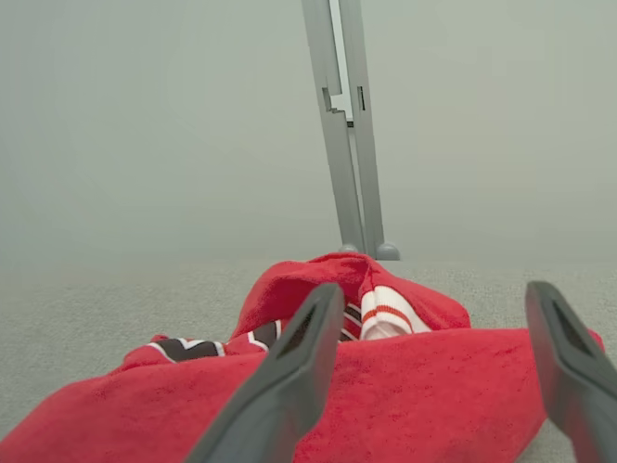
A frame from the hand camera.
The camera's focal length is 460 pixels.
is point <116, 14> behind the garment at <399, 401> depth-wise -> yes
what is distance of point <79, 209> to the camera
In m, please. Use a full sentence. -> Along the camera's viewing axis, point <79, 209> is 0.969 m out.
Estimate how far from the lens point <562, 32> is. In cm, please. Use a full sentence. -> Point <562, 32> lies at roughly 57.7 cm from the camera.
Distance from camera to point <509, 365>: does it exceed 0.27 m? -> no
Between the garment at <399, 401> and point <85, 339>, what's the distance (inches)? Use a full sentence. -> Measured in 3D, the distance from the garment at <399, 401> to point <85, 339> is 12.2 in.
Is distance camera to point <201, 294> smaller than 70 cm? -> yes
